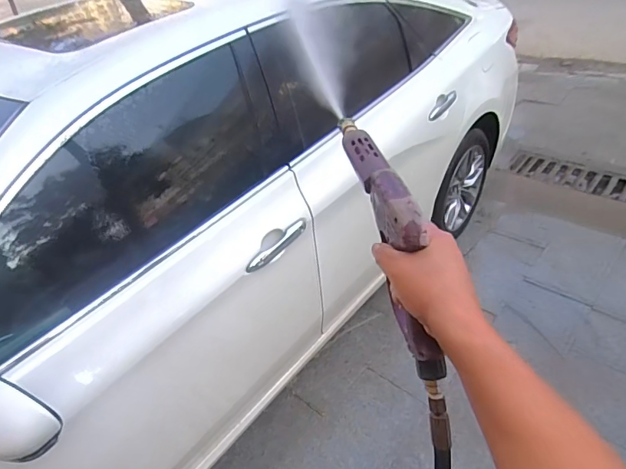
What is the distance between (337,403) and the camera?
1.805 meters

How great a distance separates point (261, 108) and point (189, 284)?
59.4cm

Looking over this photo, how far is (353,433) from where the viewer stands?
170.0 centimetres

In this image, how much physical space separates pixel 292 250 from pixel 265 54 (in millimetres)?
599

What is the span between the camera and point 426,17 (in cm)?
217.7

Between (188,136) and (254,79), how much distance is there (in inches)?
12.49

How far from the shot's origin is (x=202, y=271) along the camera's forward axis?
1.108 m

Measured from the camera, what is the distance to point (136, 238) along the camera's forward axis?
1.543 metres

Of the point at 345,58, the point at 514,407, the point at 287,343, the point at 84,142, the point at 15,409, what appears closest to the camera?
the point at 514,407

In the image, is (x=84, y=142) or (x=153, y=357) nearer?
(x=84, y=142)

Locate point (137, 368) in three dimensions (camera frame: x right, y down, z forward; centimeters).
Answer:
(-47.8, 36.7, 114.1)

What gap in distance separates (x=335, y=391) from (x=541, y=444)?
158.6 centimetres

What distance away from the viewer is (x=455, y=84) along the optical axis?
1.931 meters

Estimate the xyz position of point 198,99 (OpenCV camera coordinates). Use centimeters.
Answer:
(-36.9, -43.4, 135.9)

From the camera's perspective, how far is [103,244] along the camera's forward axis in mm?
1436

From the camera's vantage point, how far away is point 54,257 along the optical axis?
4.261 ft

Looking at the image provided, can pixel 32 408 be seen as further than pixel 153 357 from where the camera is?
No

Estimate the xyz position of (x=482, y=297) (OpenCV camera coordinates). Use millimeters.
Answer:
(872, 329, 2315)

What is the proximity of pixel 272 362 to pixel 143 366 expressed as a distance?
0.468 metres

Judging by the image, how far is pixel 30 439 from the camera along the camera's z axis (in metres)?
0.657

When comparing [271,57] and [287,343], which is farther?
[287,343]

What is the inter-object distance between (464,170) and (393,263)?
82.28 inches

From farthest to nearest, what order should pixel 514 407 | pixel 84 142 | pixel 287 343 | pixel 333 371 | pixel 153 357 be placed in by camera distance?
1. pixel 333 371
2. pixel 287 343
3. pixel 153 357
4. pixel 84 142
5. pixel 514 407
